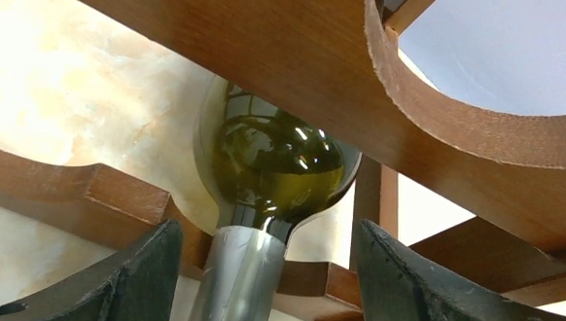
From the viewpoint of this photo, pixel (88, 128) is 19.0 cm away.
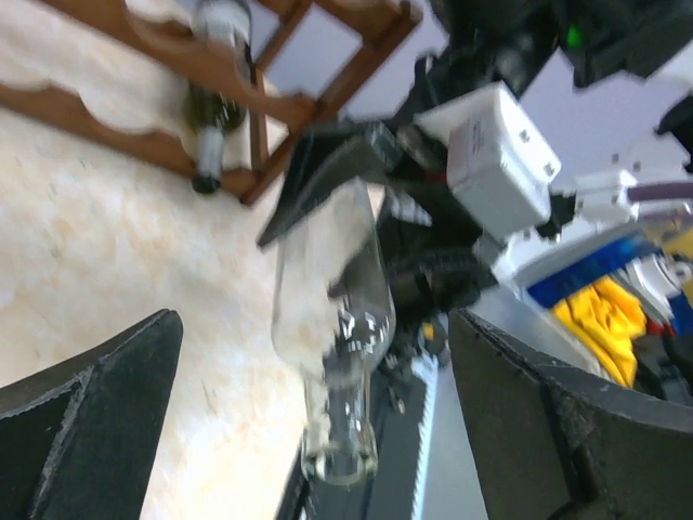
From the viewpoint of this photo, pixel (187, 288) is 42.4 cm away.
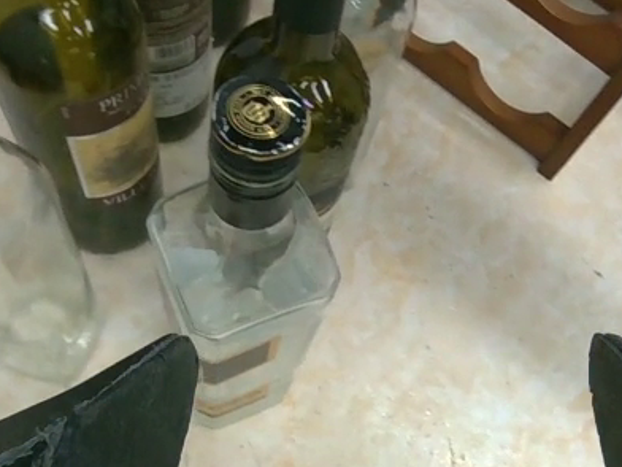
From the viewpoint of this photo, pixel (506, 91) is 59.2 cm away.
